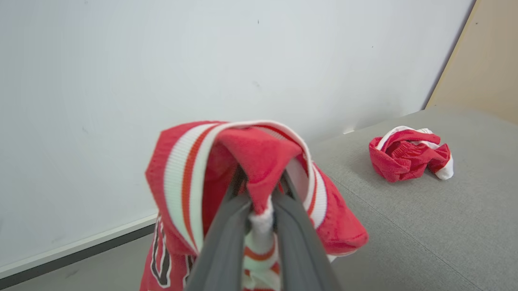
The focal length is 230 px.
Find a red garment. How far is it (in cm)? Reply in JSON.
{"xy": [405, 151], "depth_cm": 49.0}
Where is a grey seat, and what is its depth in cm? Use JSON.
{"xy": [460, 250], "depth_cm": 37.2}
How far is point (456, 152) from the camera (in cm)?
59.3
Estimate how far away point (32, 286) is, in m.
0.532
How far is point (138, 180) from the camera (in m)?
0.602
